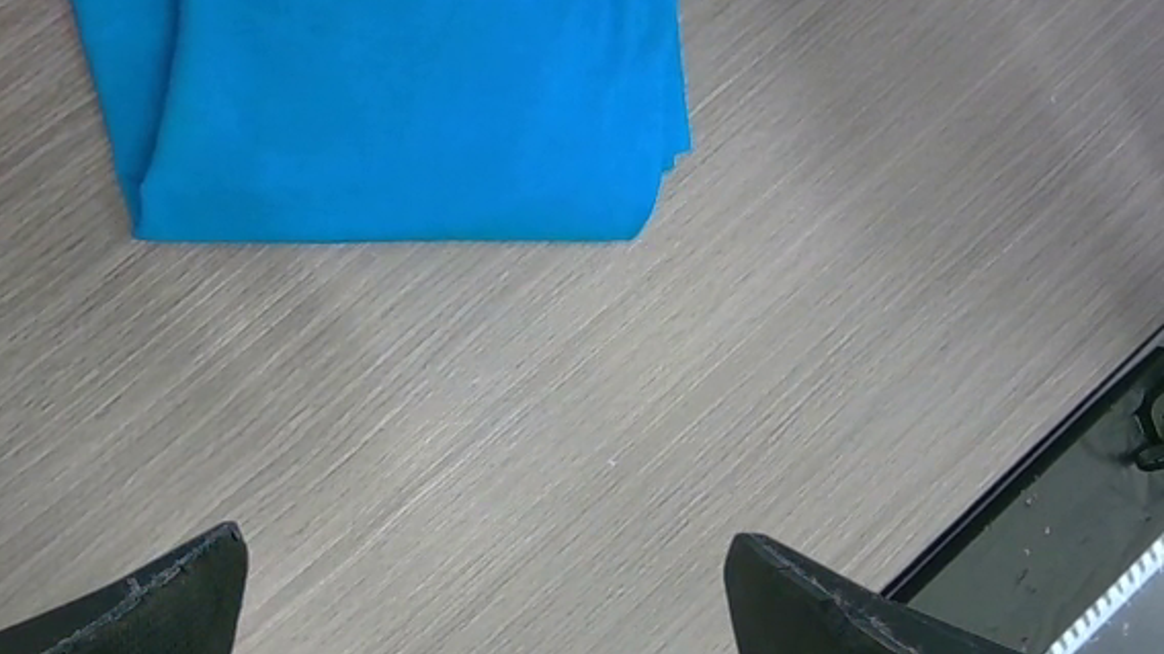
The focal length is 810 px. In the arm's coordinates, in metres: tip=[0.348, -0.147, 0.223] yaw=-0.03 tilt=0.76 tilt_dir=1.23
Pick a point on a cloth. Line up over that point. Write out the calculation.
Cloth: pixel (300, 93)
Where the gripper would land: (357, 407)
Gap right in the picture: about -0.021 m
Gap up in the picture: about 0.121 m
Picture right, in the arm's axes = (cos(yaw), sin(yaw)) = (cos(-0.03), sin(-0.03)) = (1.000, -0.030)
Picture up, in the arm's axes = (-sin(yaw), cos(yaw)) = (0.030, 1.000)
Move = gap right * picture right + gap up * picture up = -0.021 * (1.000, -0.030) + 0.121 * (0.030, 1.000) = (-0.017, 0.122) m
Goal = tip + move = (0.348, -0.147) + (-0.017, 0.122) = (0.331, -0.025) m
Length of the move = sqrt((-0.017)^2 + 0.122^2) = 0.123 m
Already lined up (within 0.02 m)? 0.123 >= 0.02, so no
